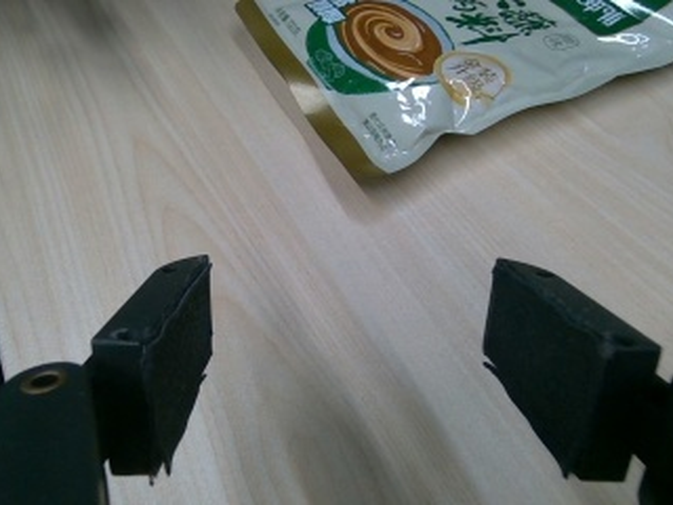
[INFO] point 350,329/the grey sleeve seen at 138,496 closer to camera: not visible
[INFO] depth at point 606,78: 196 millimeters
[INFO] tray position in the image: no tray in this image
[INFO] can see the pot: no
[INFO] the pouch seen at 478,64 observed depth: 187 millimeters
